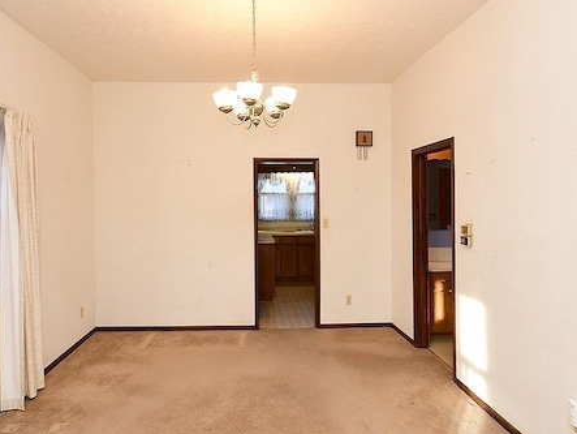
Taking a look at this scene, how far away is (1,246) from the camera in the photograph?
2.70m

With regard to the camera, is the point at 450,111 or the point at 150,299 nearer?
the point at 450,111

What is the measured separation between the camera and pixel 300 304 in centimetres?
579

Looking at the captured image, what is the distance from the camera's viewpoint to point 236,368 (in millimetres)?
3480

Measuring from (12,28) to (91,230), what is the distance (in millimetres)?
2203

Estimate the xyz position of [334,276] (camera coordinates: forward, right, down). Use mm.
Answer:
(4607, 561, 730)

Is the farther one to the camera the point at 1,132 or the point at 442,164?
the point at 442,164

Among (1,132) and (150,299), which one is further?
(150,299)

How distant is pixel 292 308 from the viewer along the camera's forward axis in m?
5.56

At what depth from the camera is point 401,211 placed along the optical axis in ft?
14.0

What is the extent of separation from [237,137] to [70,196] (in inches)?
74.5

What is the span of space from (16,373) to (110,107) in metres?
2.92

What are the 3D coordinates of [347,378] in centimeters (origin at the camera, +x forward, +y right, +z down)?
(325, 51, 139)

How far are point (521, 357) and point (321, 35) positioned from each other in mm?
2797

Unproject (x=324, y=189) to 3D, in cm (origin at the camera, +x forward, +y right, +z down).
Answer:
(454, 44, -34)

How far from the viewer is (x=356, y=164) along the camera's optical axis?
4.58 metres

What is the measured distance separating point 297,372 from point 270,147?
8.22 ft

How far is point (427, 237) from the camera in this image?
388cm

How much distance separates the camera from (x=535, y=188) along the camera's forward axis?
2212mm

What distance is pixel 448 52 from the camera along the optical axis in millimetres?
3146

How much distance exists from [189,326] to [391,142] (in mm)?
3303
